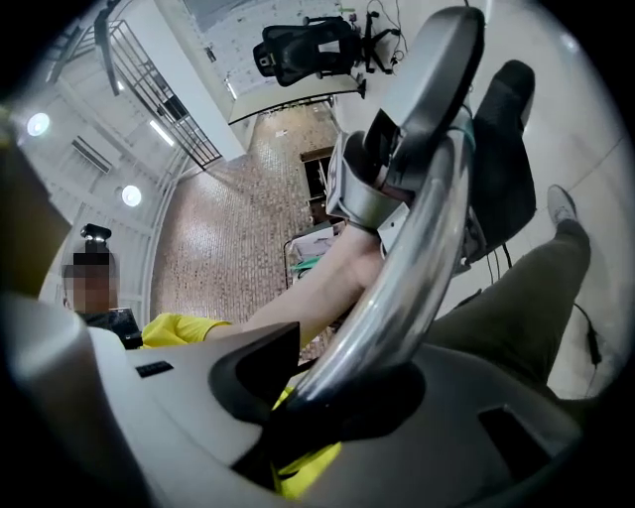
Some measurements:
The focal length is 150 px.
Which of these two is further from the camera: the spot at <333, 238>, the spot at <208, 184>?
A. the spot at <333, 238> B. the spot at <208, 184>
B
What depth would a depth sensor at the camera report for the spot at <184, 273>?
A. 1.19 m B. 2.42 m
B
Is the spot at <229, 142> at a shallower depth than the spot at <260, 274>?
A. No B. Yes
A
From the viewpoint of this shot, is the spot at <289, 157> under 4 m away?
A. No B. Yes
B
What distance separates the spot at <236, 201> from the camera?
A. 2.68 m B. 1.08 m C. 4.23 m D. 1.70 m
A
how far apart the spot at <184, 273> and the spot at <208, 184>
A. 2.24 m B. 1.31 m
A
